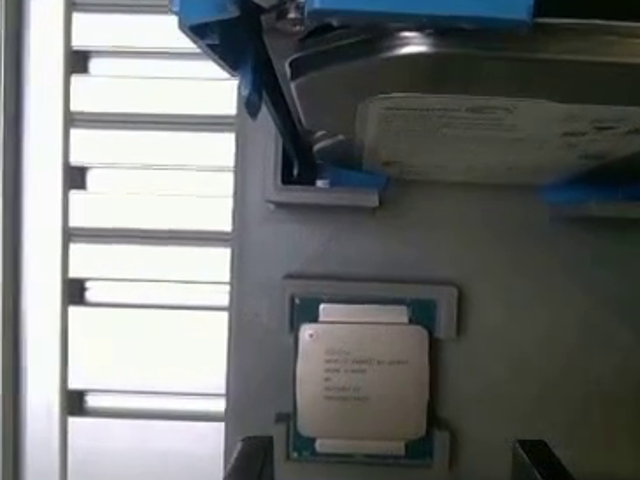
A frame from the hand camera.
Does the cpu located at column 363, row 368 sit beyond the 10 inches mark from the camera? Nope.
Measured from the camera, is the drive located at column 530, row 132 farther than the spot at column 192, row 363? Nope.
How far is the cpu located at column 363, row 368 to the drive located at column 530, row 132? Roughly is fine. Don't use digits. Four inches.
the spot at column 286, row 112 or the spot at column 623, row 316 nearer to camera The spot at column 286, row 112.
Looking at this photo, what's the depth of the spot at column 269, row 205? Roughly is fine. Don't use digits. Nine inches.
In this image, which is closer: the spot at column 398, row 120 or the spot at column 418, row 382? The spot at column 398, row 120.
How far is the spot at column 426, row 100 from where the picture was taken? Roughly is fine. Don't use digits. Four inches.
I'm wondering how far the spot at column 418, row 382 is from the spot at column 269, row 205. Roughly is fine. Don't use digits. Three inches.
